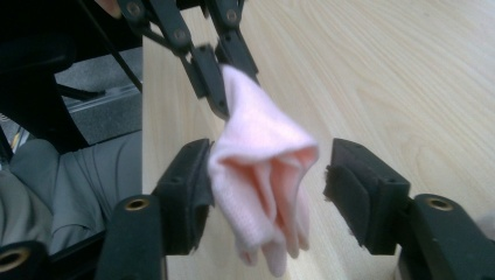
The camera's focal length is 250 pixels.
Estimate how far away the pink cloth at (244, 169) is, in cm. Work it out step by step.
Physical span ≈ 3.3 cm
Edge pixels: (209, 166), (302, 176)
Span in pixels = √((302 − 209)² + (176 − 166)²) = 94 px
Depth = focal length × physical span / span in pixels = 250 × 3.3 / 94 = 8.8 cm
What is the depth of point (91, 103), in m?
1.275
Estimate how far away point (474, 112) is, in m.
0.241
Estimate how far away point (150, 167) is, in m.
0.254
